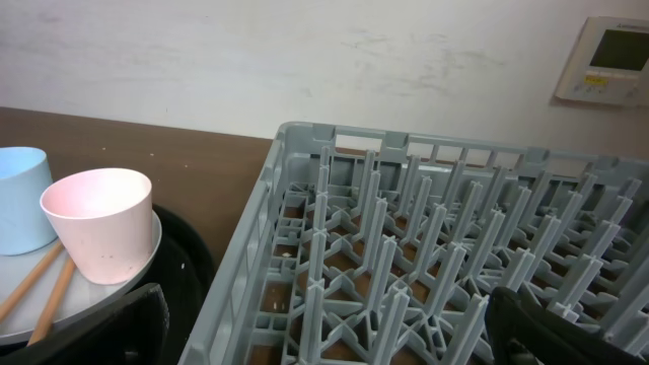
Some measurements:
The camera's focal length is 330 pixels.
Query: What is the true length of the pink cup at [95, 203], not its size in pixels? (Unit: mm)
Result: Roughly 97 millimeters.
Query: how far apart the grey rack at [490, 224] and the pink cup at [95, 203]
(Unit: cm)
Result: 35.7 centimeters
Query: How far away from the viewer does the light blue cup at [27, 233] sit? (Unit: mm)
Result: Close to 298 millimeters.
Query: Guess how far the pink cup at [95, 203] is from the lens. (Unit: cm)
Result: 29.1 centimeters.
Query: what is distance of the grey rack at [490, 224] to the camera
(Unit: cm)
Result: Its depth is about 30.2 centimeters.
